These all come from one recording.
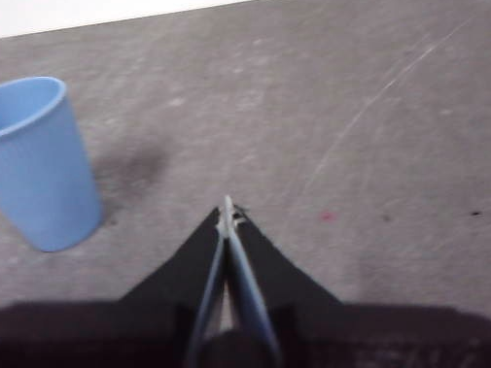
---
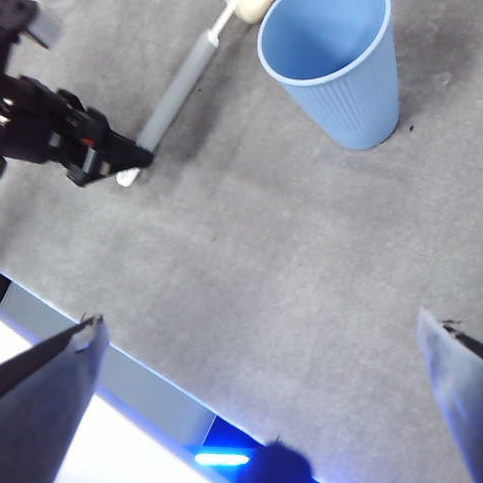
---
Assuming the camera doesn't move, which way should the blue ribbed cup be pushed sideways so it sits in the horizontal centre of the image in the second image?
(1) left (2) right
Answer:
(1)
